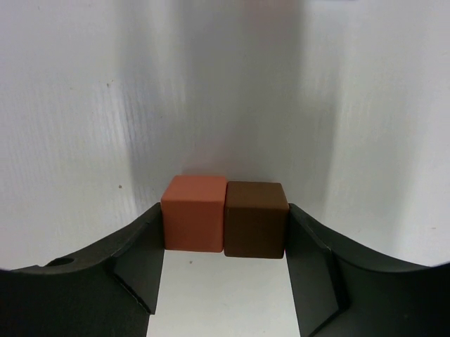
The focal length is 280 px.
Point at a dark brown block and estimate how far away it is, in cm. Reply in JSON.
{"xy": [256, 207], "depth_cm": 12.7}
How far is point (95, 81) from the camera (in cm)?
14.5
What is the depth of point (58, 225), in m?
0.17
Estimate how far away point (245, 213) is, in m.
0.13
